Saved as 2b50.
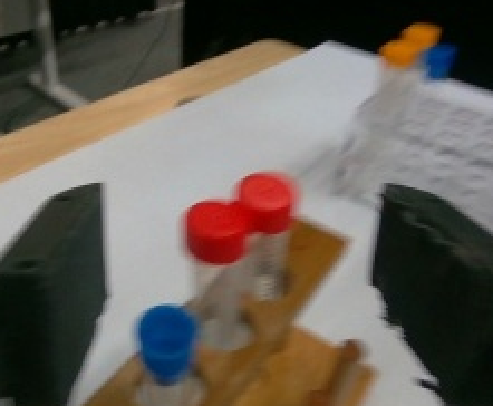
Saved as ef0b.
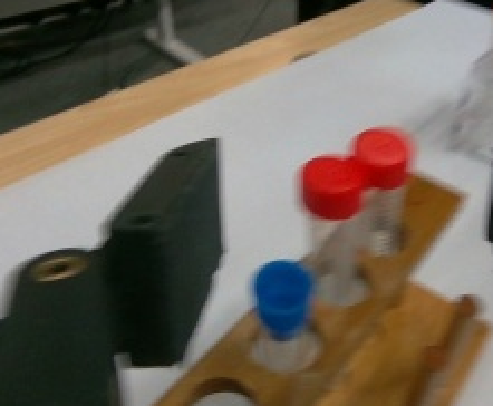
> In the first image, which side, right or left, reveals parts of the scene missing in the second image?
right
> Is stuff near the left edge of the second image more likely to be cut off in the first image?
yes
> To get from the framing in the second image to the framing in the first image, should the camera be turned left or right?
right
